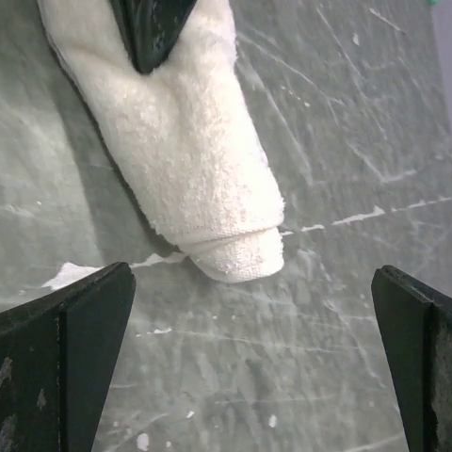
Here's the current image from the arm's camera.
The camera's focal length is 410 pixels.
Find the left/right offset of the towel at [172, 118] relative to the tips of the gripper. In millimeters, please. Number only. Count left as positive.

36

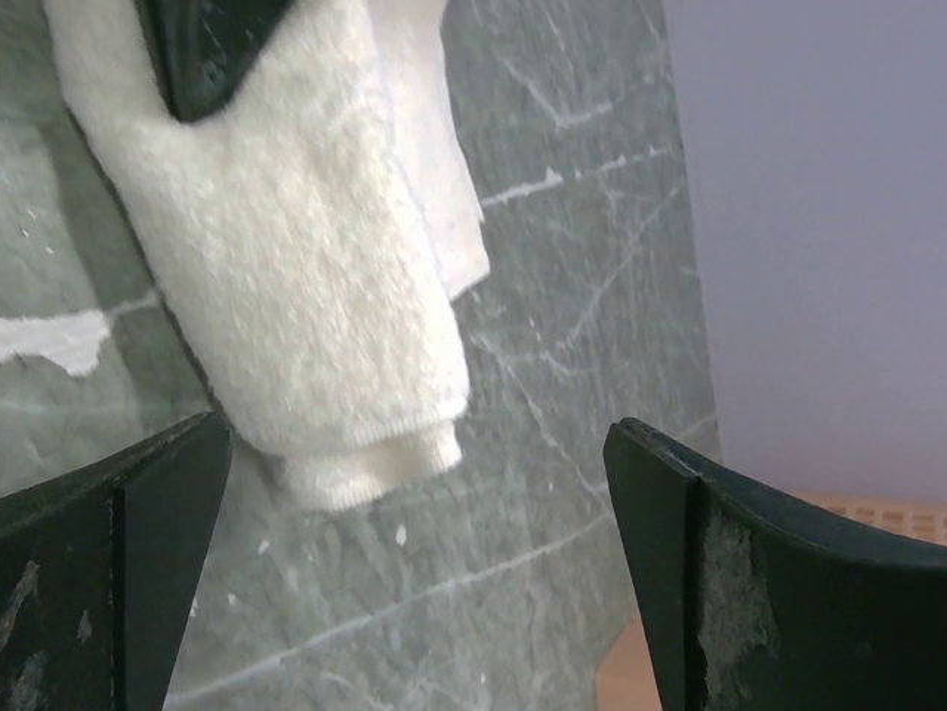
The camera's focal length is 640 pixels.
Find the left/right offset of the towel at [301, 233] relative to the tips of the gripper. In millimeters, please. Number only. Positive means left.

29

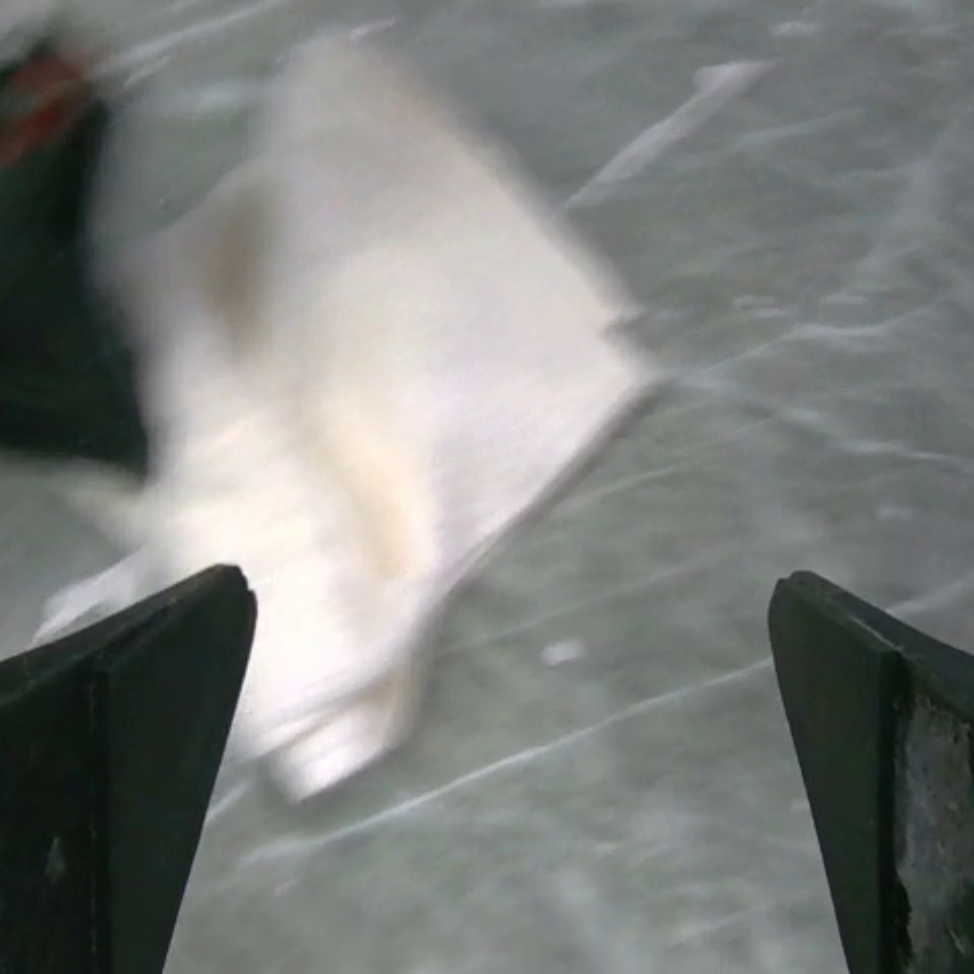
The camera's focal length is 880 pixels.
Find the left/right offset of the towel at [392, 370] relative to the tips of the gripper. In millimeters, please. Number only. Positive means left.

43

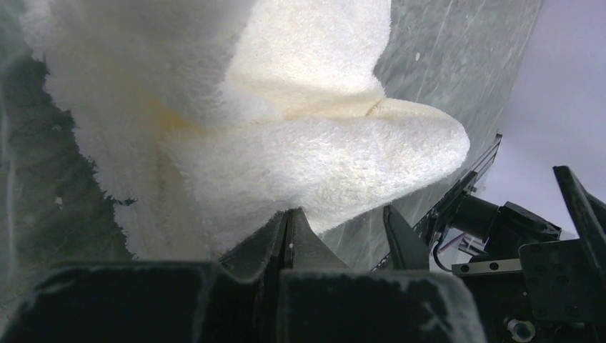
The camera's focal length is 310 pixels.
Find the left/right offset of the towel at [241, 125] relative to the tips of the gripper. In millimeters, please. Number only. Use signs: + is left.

15

